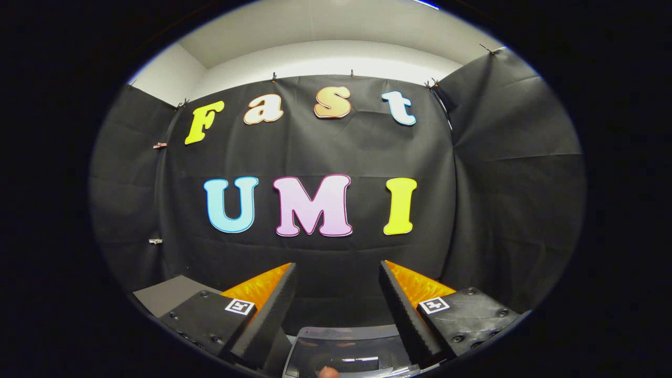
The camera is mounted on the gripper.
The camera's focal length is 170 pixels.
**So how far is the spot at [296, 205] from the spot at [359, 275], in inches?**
approx 18.6 in

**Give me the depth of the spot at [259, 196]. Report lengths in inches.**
Its depth is about 28.8 in.

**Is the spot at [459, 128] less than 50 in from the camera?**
Yes

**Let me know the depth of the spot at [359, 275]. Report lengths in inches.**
About 28.6 in from the camera.

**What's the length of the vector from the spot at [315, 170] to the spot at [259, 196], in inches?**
They're about 11.5 in apart.

